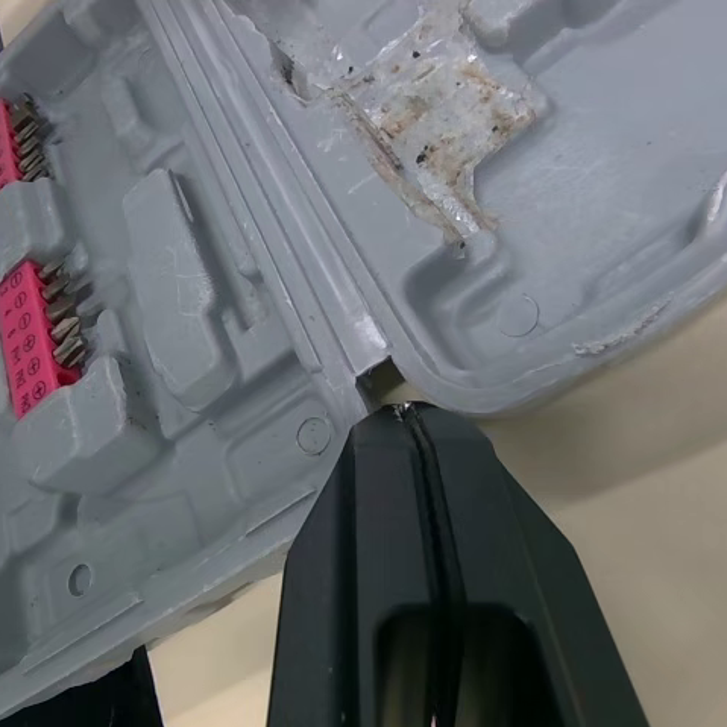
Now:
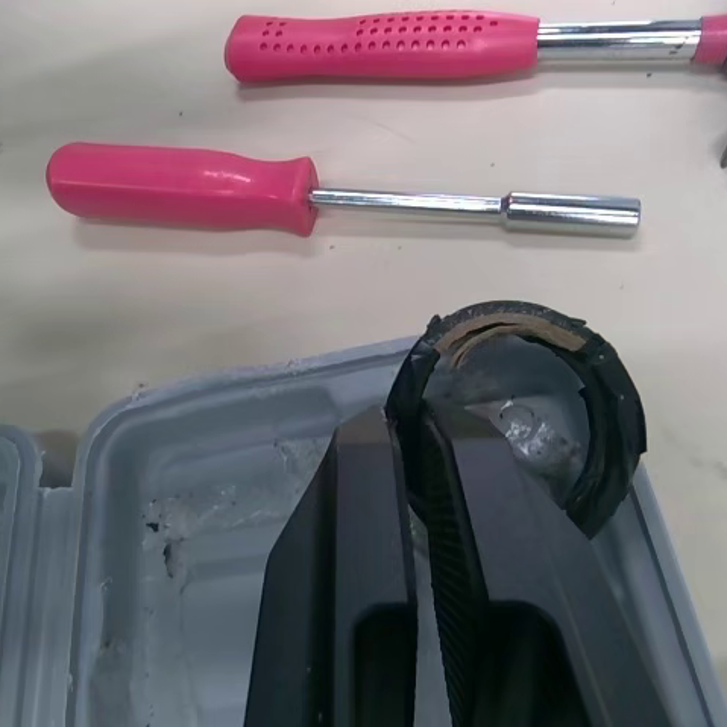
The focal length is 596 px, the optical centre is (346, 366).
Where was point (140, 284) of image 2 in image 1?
out of view
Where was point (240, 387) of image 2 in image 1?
out of view
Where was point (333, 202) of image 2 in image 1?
out of view
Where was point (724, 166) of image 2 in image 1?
out of view
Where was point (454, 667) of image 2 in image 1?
on the gripper
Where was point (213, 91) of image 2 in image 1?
out of view
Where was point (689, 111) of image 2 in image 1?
out of view
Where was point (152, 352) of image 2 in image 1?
out of view
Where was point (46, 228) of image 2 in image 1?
out of view
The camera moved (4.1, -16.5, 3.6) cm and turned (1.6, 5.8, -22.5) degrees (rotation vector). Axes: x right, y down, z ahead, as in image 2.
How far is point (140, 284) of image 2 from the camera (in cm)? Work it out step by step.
In image 1: out of view, so can't triangulate
Estimated depth ≈ 19.7 cm
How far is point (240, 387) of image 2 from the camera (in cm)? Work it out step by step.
In image 1: out of view, so can't triangulate
Estimated depth ≈ 14.4 cm
